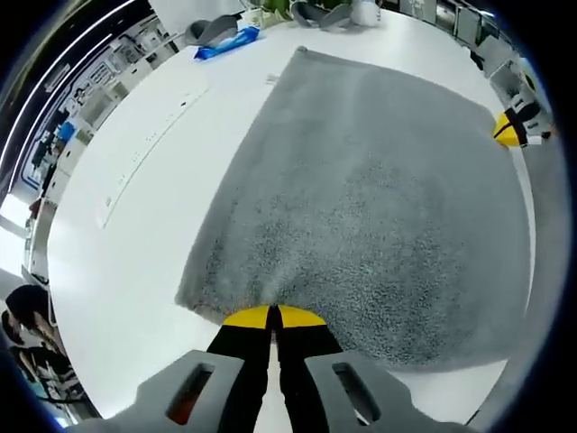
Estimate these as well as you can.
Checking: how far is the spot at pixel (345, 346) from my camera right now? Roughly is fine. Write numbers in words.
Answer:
Ten centimetres
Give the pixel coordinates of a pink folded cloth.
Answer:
Can't see any pink folded cloth
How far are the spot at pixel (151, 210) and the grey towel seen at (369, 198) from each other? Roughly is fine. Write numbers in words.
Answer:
Twenty-two centimetres
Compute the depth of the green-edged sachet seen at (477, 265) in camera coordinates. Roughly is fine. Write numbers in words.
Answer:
Not in this picture
